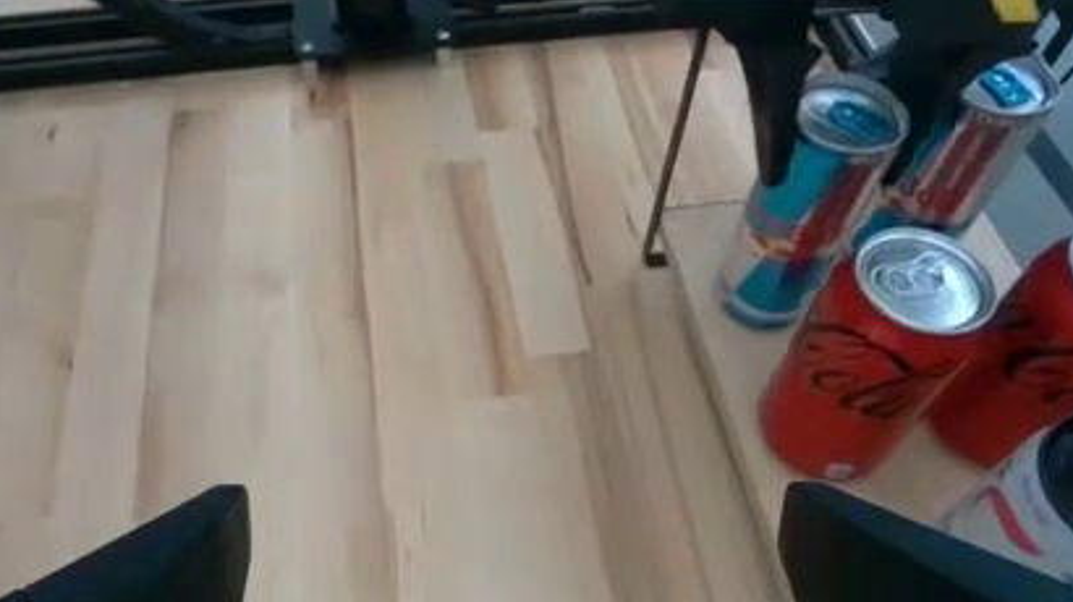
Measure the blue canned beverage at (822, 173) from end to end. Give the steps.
Physical size ≈ 13.8 cm
Endpoints: (748, 323), (870, 80)
Size in pixels = √((870 − 748)² + (323 − 80)²) = 272 px
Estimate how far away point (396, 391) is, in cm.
50.8
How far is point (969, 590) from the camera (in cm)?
7.4
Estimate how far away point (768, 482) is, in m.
0.420
